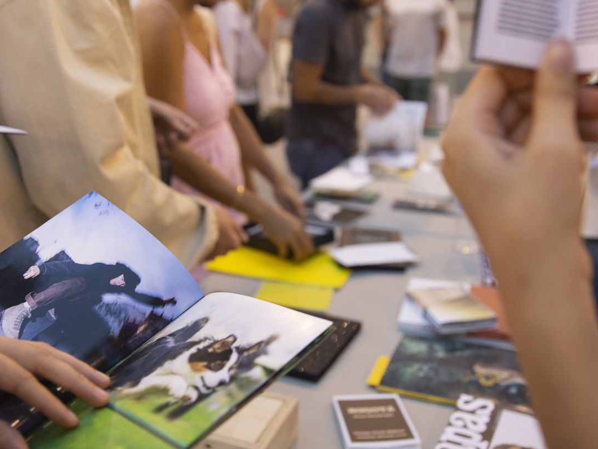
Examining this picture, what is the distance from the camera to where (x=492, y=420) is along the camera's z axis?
102 centimetres

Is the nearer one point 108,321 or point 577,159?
point 577,159

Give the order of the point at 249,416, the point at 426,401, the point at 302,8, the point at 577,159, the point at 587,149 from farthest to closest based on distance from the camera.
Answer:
the point at 302,8, the point at 587,149, the point at 426,401, the point at 249,416, the point at 577,159

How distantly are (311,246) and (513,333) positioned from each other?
4.15 ft

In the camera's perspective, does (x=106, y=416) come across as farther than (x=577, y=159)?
Yes

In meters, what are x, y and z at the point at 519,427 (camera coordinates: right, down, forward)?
(0.35, 0.32, 0.98)

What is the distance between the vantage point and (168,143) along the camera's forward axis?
151 cm

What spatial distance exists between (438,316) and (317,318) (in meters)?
0.78

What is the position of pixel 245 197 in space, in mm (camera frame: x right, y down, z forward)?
(-152, -77, 1655)

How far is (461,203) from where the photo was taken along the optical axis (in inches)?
17.9

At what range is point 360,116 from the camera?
6959 mm

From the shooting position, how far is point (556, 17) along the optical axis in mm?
439

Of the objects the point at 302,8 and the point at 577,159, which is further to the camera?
the point at 302,8

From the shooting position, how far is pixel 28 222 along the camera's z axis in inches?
38.5

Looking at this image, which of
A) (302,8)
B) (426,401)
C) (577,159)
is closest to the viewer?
(577,159)

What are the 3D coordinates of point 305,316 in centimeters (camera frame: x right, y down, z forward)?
(1, 9, 60)

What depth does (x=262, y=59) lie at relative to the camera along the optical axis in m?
4.00

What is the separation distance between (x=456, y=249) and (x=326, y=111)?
3.85 ft

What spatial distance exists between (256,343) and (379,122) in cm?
262

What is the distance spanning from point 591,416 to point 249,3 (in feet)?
13.9

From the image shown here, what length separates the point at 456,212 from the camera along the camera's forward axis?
2.31 meters

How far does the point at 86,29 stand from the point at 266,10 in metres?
3.85

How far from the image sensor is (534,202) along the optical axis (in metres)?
0.40
